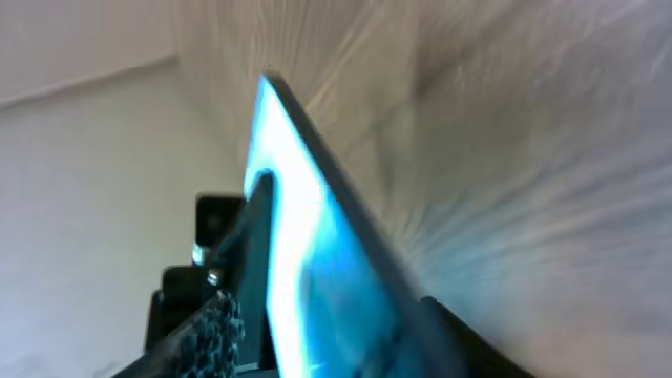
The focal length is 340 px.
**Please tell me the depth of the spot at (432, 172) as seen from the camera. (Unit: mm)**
approximately 291 mm

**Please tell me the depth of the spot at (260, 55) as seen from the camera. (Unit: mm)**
approximately 445 mm

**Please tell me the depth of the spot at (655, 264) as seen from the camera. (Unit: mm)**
approximately 184 mm

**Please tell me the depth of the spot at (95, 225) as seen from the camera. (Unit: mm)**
approximately 736 mm

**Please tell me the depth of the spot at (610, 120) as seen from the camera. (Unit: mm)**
approximately 167 mm

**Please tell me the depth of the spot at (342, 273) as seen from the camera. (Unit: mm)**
approximately 82 mm

